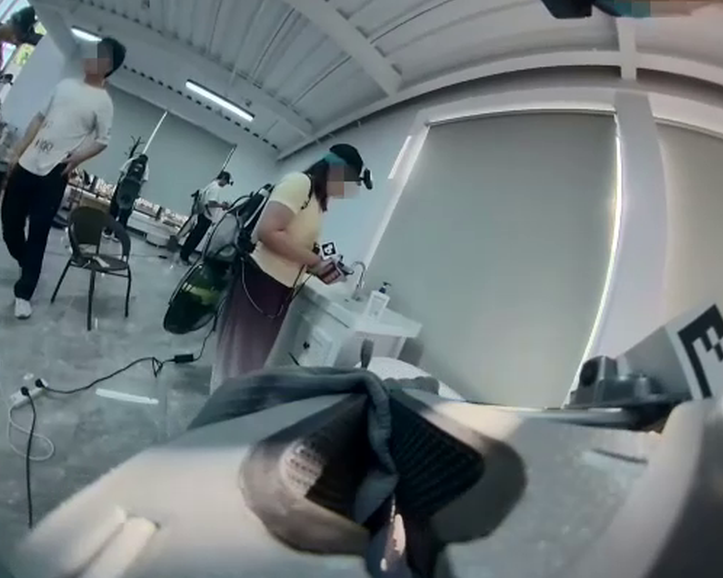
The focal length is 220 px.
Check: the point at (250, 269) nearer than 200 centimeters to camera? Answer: Yes.
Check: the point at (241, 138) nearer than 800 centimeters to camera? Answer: Yes.
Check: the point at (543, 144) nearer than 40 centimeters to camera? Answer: No.
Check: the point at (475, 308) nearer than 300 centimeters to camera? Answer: Yes.
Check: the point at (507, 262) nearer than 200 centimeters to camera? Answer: Yes.
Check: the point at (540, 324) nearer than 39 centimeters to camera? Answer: No.
